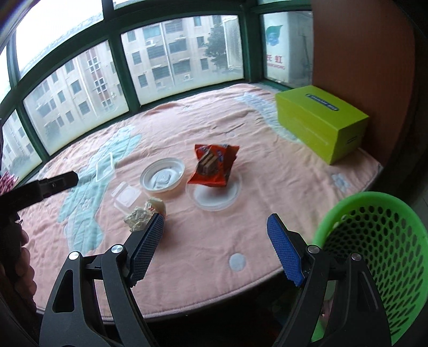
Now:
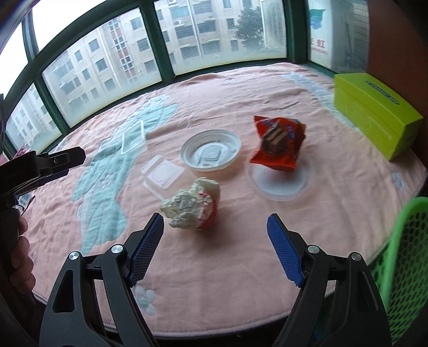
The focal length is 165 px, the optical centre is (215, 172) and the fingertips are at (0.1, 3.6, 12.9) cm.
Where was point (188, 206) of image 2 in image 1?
[141, 217]
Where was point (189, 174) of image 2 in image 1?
[146, 195]
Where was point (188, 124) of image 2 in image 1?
[148, 154]
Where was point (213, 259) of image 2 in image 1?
[163, 256]
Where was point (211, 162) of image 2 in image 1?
[163, 185]
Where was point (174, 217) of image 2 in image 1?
[133, 226]
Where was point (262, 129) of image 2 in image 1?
[199, 155]
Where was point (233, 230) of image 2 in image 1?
[177, 235]
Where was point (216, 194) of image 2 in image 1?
[162, 209]
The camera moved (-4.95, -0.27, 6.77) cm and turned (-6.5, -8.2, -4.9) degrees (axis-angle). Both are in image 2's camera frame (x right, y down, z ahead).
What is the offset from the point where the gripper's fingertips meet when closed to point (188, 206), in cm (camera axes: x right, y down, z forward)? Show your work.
Match in image 1: (141, 217)
Lens distortion: too large to triangulate
Depth ≈ 15.5 cm
Right of the camera = (x - centre x) · depth / focal length = (188 - 215) · 15.5 / 165 = -2.5 cm
Down from the camera = (y - centre y) · depth / focal length = (206 - 172) · 15.5 / 165 = 3.2 cm
From the fingertips = (right, down, depth) - fingertips = (-2.5, 3.2, 15.5) - (0.1, 3.6, 12.9) = (-2.6, -0.4, 2.6) cm
Would closing now pinch that exact spot? no
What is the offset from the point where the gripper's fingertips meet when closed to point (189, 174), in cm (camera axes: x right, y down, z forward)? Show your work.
Match in image 1: (146, 195)
Lens distortion: too large to triangulate
Depth ≈ 24.7 cm
Right of the camera = (x - centre x) · depth / focal length = (189 - 215) · 24.7 / 165 = -3.9 cm
Down from the camera = (y - centre y) · depth / focal length = (174 - 172) · 24.7 / 165 = 0.3 cm
From the fingertips = (right, down, depth) - fingertips = (-3.9, 0.3, 24.7) - (0.1, 3.6, 12.9) = (-4.0, -3.3, 11.8) cm
Would closing now pinch that exact spot? no
